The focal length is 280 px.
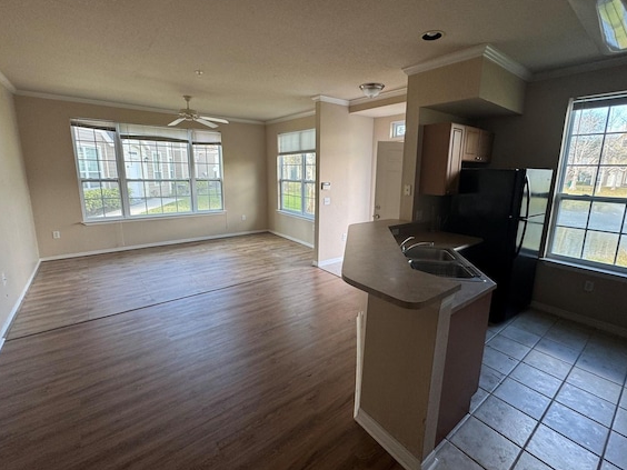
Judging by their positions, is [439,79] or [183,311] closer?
[439,79]

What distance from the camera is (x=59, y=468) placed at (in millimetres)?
1632

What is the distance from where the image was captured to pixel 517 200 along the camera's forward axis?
2.58 meters

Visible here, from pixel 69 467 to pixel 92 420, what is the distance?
31 cm

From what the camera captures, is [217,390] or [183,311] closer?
[217,390]

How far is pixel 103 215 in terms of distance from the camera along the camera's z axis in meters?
5.31

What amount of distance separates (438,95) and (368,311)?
225 cm

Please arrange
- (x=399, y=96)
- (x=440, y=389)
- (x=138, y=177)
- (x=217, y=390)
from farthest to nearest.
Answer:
1. (x=138, y=177)
2. (x=399, y=96)
3. (x=217, y=390)
4. (x=440, y=389)

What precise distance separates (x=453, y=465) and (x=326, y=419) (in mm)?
745

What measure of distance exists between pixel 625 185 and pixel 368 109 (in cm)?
309

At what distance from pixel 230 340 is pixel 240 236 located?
4.24m

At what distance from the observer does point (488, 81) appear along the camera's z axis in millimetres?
2424

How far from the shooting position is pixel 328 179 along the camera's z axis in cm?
453

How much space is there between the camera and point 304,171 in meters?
5.84

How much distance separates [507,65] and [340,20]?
1.79 m

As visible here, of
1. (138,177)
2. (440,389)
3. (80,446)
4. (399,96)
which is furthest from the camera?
(138,177)

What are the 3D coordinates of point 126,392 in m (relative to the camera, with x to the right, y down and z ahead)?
(-1.32, 1.11, 2.14)

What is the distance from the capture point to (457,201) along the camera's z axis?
3163 mm

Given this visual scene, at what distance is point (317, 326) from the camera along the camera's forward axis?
2.97 m

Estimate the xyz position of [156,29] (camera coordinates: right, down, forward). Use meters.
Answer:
(-1.22, -1.61, 2.21)

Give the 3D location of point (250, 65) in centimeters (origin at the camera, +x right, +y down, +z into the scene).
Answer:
(-64, -178, 292)

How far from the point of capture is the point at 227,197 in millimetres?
6536
